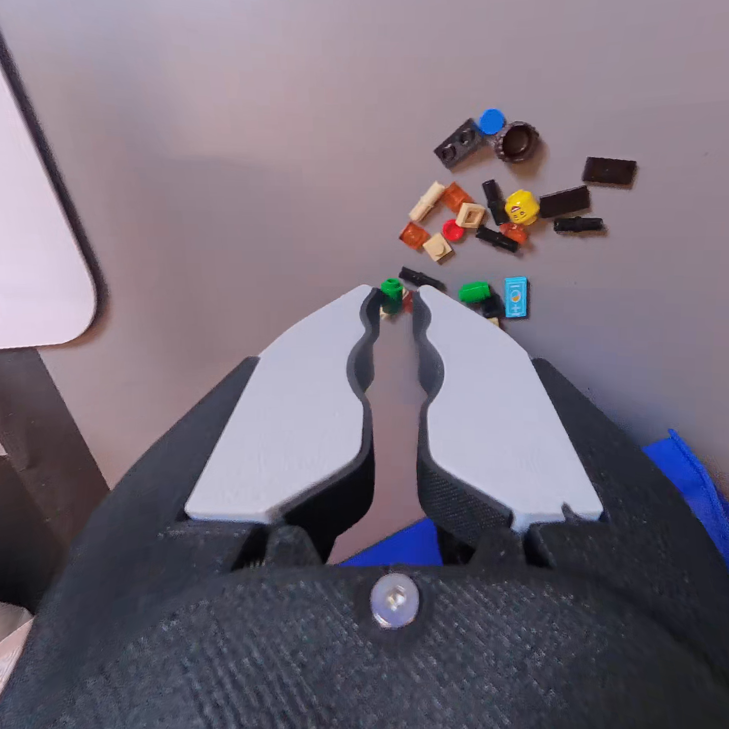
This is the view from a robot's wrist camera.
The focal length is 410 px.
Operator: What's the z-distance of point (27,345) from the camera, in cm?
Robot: 19.9 cm from the camera.
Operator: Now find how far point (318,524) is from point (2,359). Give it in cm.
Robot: About 21.4 cm apart.
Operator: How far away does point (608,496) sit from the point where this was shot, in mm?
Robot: Somewhere near 66 mm.
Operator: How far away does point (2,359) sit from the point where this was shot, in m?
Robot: I'd estimate 0.211 m.
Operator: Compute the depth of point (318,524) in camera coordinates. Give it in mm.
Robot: It's roughly 74 mm from the lens.
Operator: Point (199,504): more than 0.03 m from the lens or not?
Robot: yes
